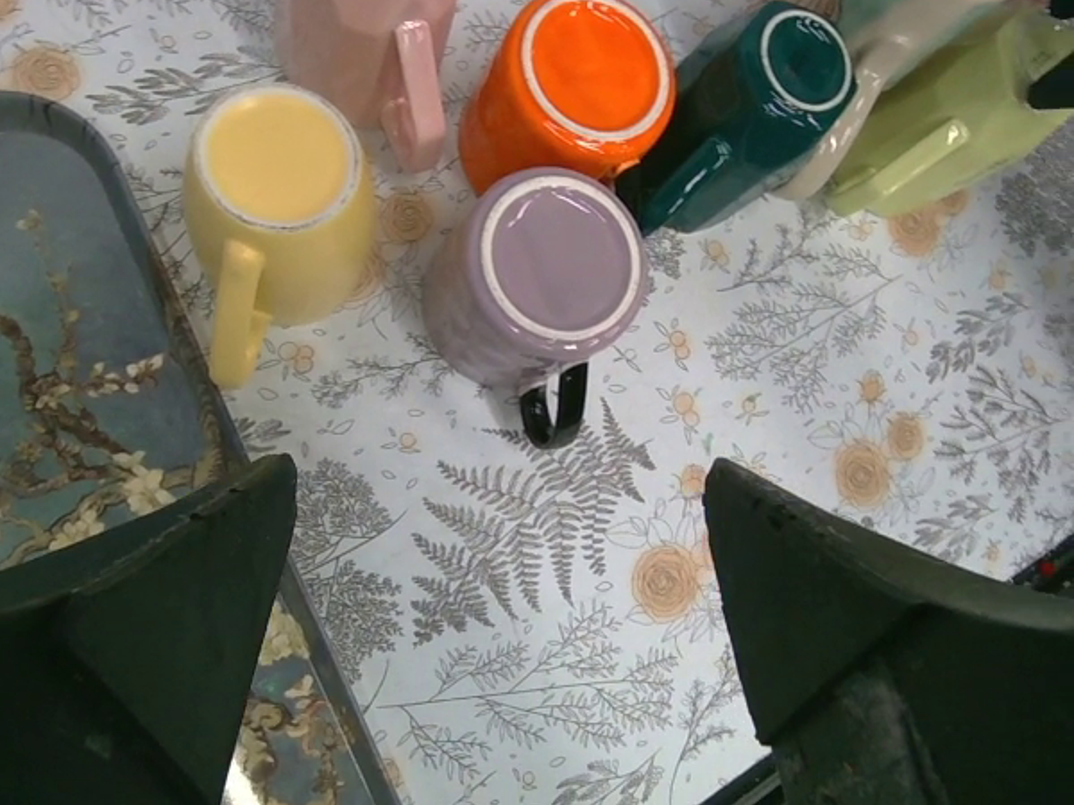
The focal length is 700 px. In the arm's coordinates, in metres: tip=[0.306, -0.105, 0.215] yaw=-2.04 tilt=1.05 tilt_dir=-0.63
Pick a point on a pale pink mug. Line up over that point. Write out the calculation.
Pale pink mug: at (340, 20)
Going straight down, the gripper lands at: (387, 485)
Offset right in the picture ≈ -0.036 m
Offset up in the picture ≈ 0.185 m
Picture right, in the arm's axes = (cos(yaw), sin(yaw)) = (cos(-2.04), sin(-2.04)) = (-0.452, -0.892)
Picture up, in the arm's axes = (-sin(yaw), cos(yaw)) = (0.892, -0.452)
Move = offset right × picture right + offset up × picture up = -0.036 × (-0.452, -0.892) + 0.185 × (0.892, -0.452) = (0.181, -0.052) m
New position = tip + move = (0.306, -0.105) + (0.181, -0.052) = (0.487, -0.157) m
Distance to move = √(0.181² + (-0.052)²) = 0.188 m
Already lined up (within 0.02 m)? 0.188 ≥ 0.02, so no
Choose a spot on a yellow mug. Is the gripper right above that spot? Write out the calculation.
Yellow mug: at (278, 183)
Going straight down, the gripper lands at: (387, 485)
Offset right in the picture ≈ -0.054 m
Offset up in the picture ≈ 0.103 m
Picture right, in the arm's axes = (cos(yaw), sin(yaw)) = (cos(-2.04), sin(-2.04)) = (-0.452, -0.892)
Picture up, in the arm's axes = (-sin(yaw), cos(yaw)) = (0.892, -0.452)
Move = offset right × picture right + offset up × picture up = -0.054 × (-0.452, -0.892) + 0.103 × (0.892, -0.452) = (0.116, 0.002) m
New position = tip + move = (0.306, -0.105) + (0.116, 0.002) = (0.422, -0.103) m
Distance to move = √(0.116² + 0.002²) = 0.116 m
Lined up (within 0.02 m)? 0.116 ≥ 0.02, so no
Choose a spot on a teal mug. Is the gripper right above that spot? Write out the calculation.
Teal mug: at (754, 99)
Going straight down, the gripper lands at: (387, 485)
Offset right in the picture ≈ 0.138 m
Offset up in the picture ≈ 0.166 m
Picture right, in the arm's axes = (cos(yaw), sin(yaw)) = (cos(-2.04), sin(-2.04)) = (-0.452, -0.892)
Picture up, in the arm's axes = (-sin(yaw), cos(yaw)) = (0.892, -0.452)
Move = offset right × picture right + offset up × picture up = 0.138 × (-0.452, -0.892) + 0.166 × (0.892, -0.452) = (0.086, -0.198) m
New position = tip + move = (0.306, -0.105) + (0.086, -0.198) = (0.392, -0.303) m
Distance to move = √(0.086² + (-0.198)²) = 0.216 m
Lined up (within 0.02 m)? 0.216 ≥ 0.02, so no
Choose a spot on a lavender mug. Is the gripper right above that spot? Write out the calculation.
Lavender mug: at (546, 271)
Going straight down, the gripper lands at: (387, 485)
Offset right in the picture ≈ 0.052 m
Offset up in the picture ≈ 0.087 m
Picture right, in the arm's axes = (cos(yaw), sin(yaw)) = (cos(-2.04), sin(-2.04)) = (-0.452, -0.892)
Picture up, in the arm's axes = (-sin(yaw), cos(yaw)) = (0.892, -0.452)
Move = offset right × picture right + offset up × picture up = 0.052 × (-0.452, -0.892) + 0.087 × (0.892, -0.452) = (0.054, -0.086) m
New position = tip + move = (0.306, -0.105) + (0.054, -0.086) = (0.360, -0.191) m
Distance to move = √(0.054² + (-0.086)²) = 0.102 m
Lined up (within 0.02 m)? 0.102 ≥ 0.02, so no
